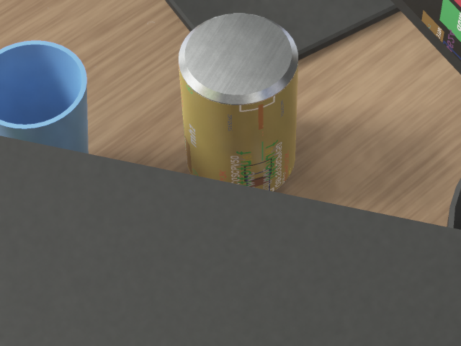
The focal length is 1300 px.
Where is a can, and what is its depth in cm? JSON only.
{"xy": [240, 100], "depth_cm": 78.1}
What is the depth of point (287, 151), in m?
0.847
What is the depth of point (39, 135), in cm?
77.9
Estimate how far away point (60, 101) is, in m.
0.845
